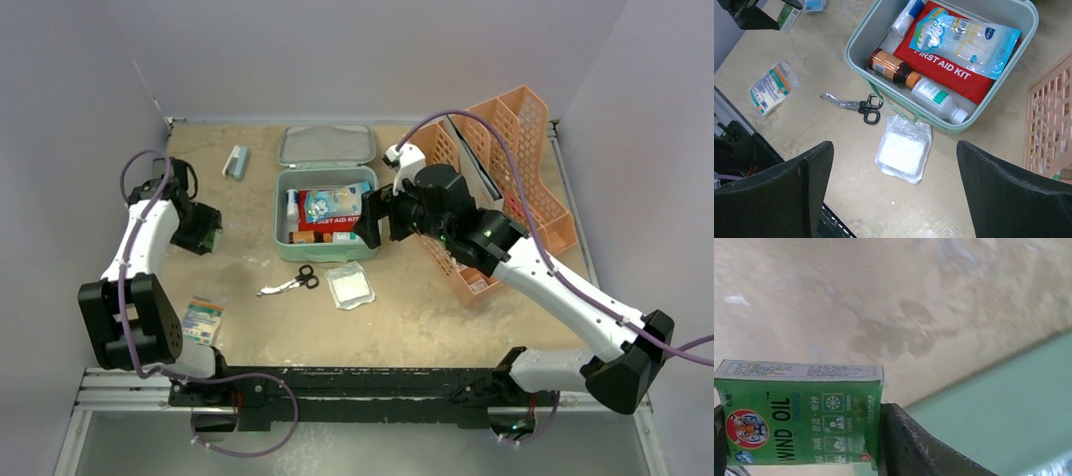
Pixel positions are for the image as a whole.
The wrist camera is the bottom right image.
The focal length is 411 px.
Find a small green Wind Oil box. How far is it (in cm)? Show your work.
Pixel: (798, 412)
Opposite edges: (725, 413), (879, 413)
Span in the image = 879 - 725 = 154 px
Actual span ≈ 4.9 cm
Distance from the camera = focal length · actual span / span in the image = 411 · 4.9 / 154 = 13.1 cm
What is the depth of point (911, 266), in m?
0.236
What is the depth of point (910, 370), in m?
0.280
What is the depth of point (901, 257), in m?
0.231
